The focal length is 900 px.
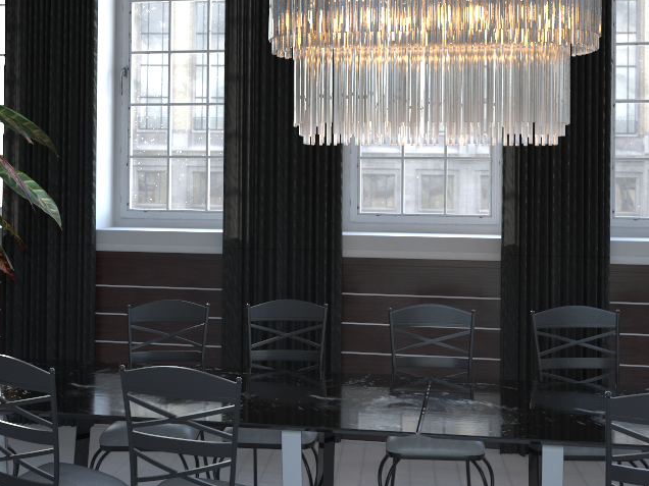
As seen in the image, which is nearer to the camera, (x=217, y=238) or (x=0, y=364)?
(x=0, y=364)

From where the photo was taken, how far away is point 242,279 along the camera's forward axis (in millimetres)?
5451

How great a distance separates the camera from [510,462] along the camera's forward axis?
5074 millimetres

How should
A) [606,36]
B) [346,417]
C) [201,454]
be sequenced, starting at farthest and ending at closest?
[606,36]
[346,417]
[201,454]

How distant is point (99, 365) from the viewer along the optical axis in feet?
13.6

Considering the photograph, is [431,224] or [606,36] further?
[431,224]

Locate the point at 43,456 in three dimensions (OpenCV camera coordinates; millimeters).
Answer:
(-1545, 1171, 5088)

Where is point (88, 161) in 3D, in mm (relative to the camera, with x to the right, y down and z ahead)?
(-1459, -505, 5560)

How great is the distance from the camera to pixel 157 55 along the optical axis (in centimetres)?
588

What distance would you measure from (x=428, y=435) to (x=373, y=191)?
2.76 meters

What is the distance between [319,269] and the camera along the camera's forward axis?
5357 millimetres

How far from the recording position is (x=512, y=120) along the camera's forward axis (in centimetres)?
326

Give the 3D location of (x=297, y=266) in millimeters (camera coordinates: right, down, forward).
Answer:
(-160, 136, 5387)

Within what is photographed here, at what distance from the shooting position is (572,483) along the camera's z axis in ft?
15.5

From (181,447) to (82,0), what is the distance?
11.4ft

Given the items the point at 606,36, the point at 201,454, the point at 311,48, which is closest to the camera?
the point at 201,454

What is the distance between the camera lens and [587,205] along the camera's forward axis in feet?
16.5

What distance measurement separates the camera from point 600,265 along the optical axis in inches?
199

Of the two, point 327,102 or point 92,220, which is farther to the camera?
point 92,220

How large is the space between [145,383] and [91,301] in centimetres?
283

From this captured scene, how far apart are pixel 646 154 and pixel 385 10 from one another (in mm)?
2736

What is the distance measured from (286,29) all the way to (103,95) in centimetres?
275

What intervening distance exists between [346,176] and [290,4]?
95.5 inches
